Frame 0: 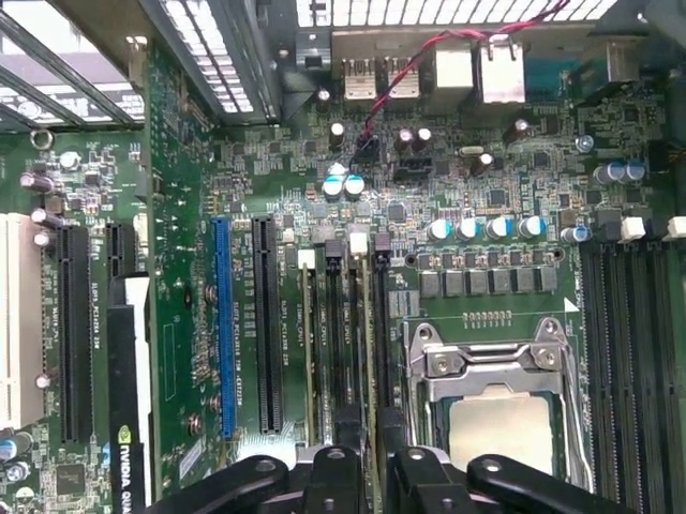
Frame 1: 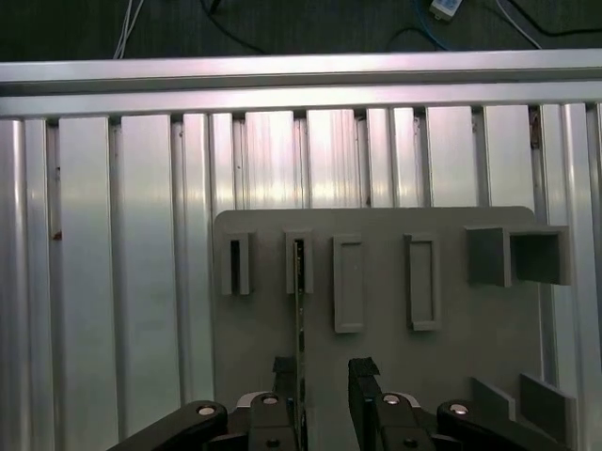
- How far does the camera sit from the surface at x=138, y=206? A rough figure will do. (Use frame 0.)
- 19 cm
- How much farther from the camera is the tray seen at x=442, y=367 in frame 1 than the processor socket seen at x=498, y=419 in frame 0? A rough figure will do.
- 6 cm
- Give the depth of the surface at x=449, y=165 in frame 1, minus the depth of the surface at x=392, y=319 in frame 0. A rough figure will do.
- 6 cm
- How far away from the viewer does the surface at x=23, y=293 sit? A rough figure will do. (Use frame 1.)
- 23 cm
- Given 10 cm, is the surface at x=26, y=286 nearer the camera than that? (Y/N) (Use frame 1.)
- N
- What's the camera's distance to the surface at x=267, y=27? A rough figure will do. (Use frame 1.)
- 109 cm
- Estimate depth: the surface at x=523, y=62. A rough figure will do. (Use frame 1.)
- 25 cm
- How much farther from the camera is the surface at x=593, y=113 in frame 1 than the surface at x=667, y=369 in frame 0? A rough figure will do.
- 7 cm
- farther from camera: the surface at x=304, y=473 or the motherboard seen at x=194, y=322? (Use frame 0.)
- the motherboard seen at x=194, y=322
